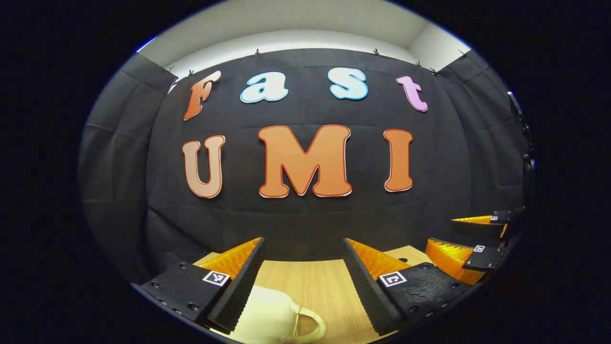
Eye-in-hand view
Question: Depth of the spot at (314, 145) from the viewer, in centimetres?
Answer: about 38.9 cm

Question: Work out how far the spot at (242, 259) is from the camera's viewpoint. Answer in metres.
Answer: about 0.092 m

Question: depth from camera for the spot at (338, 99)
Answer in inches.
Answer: about 15.4 in

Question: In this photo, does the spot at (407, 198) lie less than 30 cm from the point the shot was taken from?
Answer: no

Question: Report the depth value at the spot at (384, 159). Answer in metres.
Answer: about 0.395 m

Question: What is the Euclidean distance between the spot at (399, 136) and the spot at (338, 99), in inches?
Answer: about 9.0 in

